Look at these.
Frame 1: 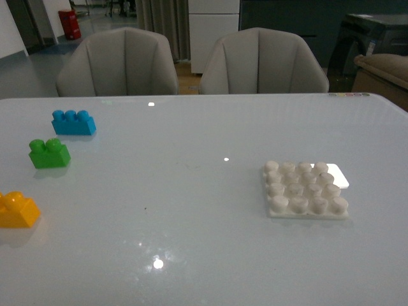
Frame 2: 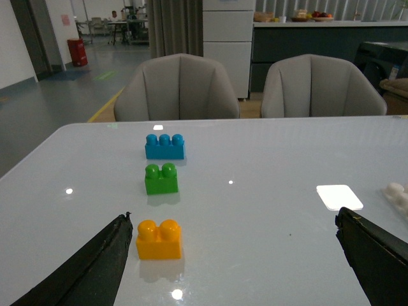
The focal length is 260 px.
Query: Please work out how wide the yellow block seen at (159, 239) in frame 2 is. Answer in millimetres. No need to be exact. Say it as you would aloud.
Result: sixty-five millimetres
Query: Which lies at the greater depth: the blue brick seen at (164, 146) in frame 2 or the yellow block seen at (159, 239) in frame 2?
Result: the blue brick
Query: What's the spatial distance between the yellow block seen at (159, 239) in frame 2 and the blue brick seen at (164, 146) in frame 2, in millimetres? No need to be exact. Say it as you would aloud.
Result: two hundred ninety-five millimetres
